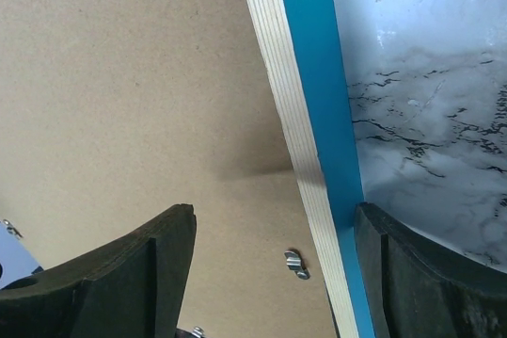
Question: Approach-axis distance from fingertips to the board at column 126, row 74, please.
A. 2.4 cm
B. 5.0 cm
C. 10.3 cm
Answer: B

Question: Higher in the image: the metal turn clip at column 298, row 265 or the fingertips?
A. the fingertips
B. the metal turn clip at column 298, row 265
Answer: A

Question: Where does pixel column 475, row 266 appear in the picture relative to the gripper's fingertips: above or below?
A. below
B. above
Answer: A

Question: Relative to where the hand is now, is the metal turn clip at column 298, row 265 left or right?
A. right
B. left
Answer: A

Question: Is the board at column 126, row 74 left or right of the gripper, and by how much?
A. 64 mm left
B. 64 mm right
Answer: A

